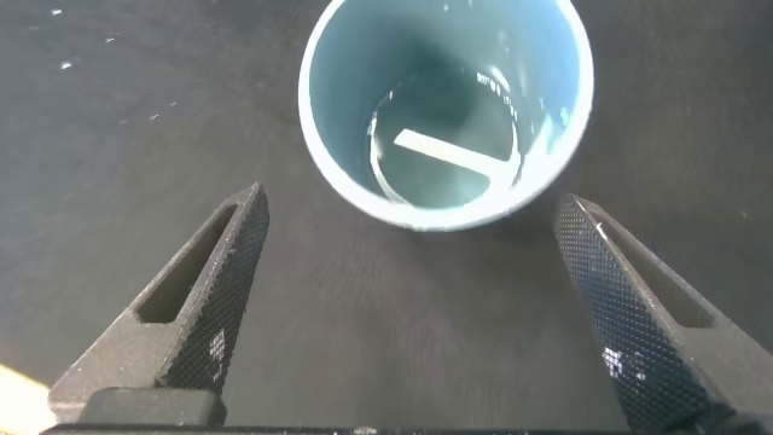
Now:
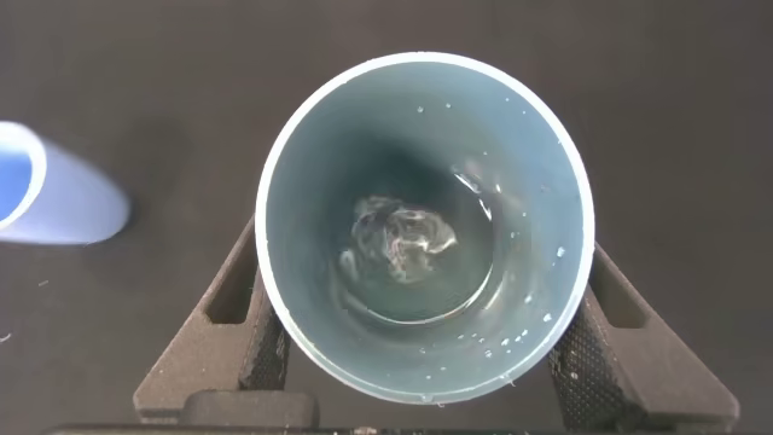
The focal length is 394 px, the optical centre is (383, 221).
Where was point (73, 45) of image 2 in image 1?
out of view
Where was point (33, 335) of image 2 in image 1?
[100, 71]
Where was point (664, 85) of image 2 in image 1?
out of view
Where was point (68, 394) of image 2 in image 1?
[133, 165]
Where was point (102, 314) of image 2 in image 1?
[196, 63]
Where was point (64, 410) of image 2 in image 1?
[126, 186]
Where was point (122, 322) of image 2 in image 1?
[224, 80]
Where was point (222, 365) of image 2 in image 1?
on the gripper
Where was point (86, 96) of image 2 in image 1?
out of view
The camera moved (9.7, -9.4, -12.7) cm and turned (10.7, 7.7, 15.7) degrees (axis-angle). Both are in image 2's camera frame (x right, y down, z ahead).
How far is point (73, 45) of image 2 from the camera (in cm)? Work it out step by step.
Same point in image 1: out of view, so can't triangulate
Depth ≈ 40.1 cm
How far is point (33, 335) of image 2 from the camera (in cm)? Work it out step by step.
Same point in image 1: (100, 71)
Lens distortion: small
Without the rotation = (100, 71) rotated by (-10.7, -7.7, -15.7) degrees = (0, 232)
Shift in y = 232 - 335 = -103 px
Pixels from centre = 232 - 221 = 11 px
Depth = (focal length × move down - pixels from centre × move ahead) / shift = (394 × (-9.4) - 11 × (-12.7)) / (-103) = (-3703.6 - (-139.7)) / (-103) = -3563.9 / (-103) = 34.6 cm
